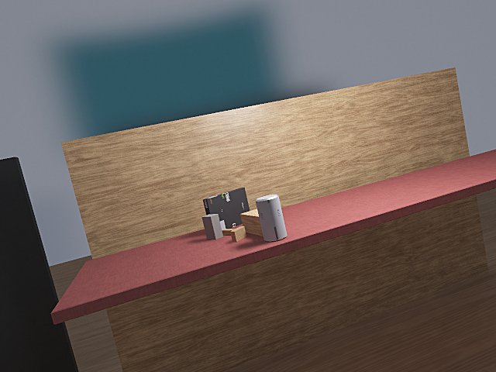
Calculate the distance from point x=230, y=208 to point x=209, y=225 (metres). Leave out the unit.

0.15

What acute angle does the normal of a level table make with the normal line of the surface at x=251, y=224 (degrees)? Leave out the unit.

90

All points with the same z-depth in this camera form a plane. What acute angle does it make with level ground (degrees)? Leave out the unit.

85

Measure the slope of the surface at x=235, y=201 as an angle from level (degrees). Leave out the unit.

90

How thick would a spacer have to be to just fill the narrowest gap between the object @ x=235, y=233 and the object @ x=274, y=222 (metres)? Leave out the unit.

0.10

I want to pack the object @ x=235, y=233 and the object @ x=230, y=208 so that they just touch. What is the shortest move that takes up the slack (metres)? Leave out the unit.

0.16

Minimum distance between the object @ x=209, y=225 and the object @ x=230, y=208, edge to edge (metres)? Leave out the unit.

0.03

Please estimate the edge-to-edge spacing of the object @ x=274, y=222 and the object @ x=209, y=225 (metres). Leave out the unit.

0.21

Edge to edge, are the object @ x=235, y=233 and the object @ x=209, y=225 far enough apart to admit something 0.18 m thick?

no

